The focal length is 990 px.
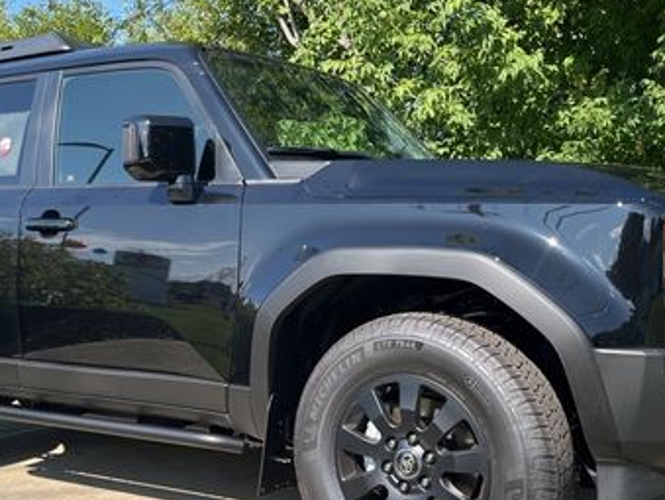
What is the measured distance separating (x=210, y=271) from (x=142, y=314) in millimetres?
355

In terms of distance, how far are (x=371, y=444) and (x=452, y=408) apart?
0.30m

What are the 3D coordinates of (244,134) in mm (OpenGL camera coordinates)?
(-331, 433, -3696)

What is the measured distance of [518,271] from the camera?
2.99 meters

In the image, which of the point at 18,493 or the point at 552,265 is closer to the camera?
the point at 552,265

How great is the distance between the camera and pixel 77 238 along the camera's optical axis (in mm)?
3899

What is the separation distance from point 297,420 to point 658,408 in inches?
46.3

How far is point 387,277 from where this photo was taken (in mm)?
3374

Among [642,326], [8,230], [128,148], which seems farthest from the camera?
[8,230]

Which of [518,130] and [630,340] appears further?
[518,130]

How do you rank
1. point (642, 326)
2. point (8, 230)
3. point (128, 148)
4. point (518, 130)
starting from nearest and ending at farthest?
point (642, 326) → point (128, 148) → point (8, 230) → point (518, 130)

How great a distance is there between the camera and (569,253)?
293 cm

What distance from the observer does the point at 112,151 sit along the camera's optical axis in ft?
13.1

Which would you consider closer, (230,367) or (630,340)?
(630,340)

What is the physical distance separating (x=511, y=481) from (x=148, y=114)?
1926 millimetres

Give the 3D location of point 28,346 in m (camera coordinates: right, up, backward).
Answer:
(-1.27, -0.40, -4.09)

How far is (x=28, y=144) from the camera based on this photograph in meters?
4.27

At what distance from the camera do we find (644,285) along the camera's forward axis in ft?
9.34

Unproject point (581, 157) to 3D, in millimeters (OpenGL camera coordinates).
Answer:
(1802, 668, -7236)

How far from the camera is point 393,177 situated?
336 centimetres

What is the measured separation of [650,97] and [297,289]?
4751 millimetres

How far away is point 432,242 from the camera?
3138 millimetres

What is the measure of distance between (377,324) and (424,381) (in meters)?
0.27
